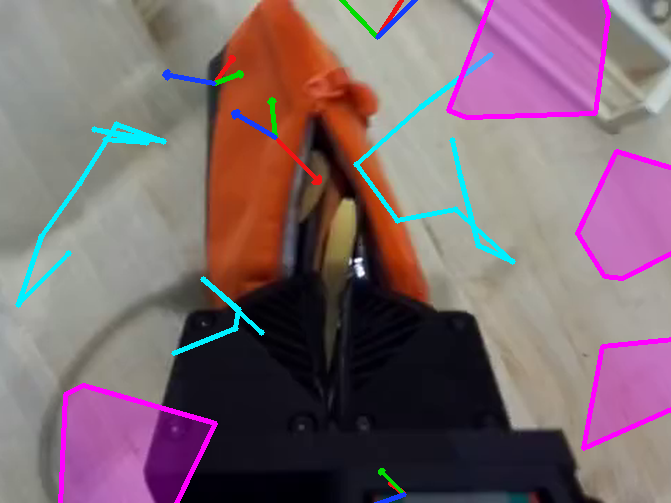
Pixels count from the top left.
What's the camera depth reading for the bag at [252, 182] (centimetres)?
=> 23.4 cm
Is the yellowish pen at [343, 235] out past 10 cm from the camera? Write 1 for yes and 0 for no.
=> 1
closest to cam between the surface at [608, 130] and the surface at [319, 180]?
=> The surface at [319, 180]
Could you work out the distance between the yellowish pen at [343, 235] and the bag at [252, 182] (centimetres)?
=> 6.5 cm
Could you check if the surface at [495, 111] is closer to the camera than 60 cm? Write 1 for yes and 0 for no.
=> 1
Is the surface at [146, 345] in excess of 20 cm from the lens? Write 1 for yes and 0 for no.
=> 1
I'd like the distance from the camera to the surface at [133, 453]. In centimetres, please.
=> 28.3 cm
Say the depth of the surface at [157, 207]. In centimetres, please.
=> 29.0 cm
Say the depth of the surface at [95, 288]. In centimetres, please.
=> 28.3 cm
